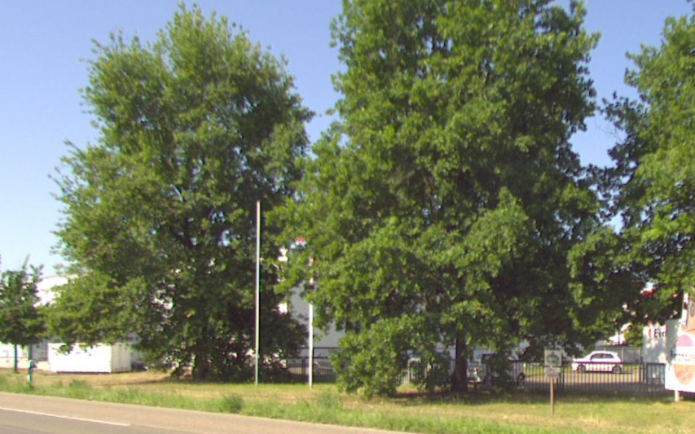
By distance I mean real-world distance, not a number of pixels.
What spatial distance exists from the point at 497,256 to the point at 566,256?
2553 mm

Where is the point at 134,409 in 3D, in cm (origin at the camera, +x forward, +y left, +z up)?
(1982, 508, -454)

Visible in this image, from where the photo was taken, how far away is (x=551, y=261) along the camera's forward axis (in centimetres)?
2382

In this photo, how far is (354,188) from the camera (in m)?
23.7

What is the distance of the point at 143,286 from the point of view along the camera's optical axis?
32.4 m

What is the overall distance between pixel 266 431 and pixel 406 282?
8.21 m

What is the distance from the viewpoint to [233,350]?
38.1 m

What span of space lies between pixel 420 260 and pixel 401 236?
1.06 meters

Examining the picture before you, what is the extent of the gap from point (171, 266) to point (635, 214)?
1843cm

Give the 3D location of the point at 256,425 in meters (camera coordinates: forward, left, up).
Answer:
(15.56, 1.74, -3.90)

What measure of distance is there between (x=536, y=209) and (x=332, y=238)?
20.0 feet

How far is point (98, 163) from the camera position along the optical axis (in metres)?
35.6

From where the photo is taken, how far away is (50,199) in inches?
1345

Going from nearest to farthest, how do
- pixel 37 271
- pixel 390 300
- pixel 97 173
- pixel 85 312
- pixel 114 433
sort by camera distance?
pixel 114 433, pixel 390 300, pixel 85 312, pixel 97 173, pixel 37 271

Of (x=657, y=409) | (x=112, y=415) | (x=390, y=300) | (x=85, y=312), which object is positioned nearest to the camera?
(x=112, y=415)

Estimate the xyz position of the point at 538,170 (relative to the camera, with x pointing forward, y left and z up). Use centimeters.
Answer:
(2748, -649, 154)

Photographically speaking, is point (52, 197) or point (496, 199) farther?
point (52, 197)

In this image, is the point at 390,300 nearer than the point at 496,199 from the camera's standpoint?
No

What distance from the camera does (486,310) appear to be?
2192 cm

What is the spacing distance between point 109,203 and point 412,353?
577 inches

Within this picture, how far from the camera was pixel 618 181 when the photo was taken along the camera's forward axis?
26.7 meters

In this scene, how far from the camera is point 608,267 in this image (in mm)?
22232

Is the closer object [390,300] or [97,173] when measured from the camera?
[390,300]
